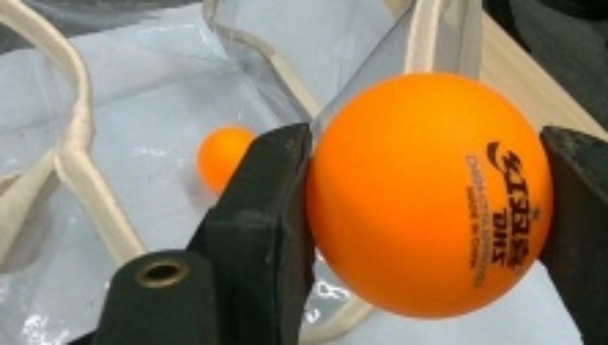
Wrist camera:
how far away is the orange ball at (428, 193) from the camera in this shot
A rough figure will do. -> 8 centimeters
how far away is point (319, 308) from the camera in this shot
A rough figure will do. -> 33 centimeters
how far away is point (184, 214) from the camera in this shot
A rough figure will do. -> 36 centimeters
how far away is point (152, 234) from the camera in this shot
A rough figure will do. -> 35 centimeters
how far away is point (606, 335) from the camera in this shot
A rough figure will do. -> 7 centimeters
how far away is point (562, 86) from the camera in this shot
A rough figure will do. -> 134 centimeters
